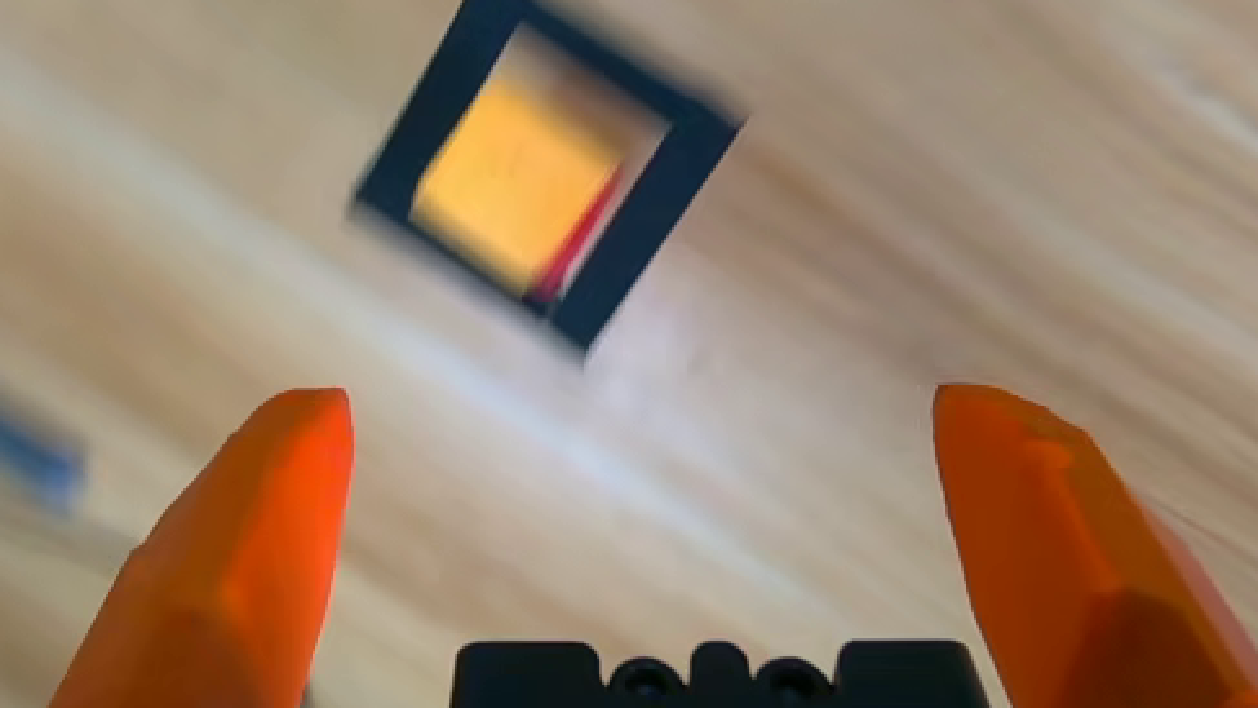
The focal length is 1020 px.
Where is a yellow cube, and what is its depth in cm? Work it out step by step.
Pixel: (515, 182)
Opposite edges: (450, 139), (579, 228)
Size in the image = sqrt((579 - 450)**2 + (228 - 139)**2) = 157 px
Actual size ~ 4.3 cm
Distance from the camera = focal length * actual size / size in the image = 1020 * 4.3 / 157 = 27.9 cm
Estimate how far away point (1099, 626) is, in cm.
10.4
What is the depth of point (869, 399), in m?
0.360
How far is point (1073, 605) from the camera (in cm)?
10.8
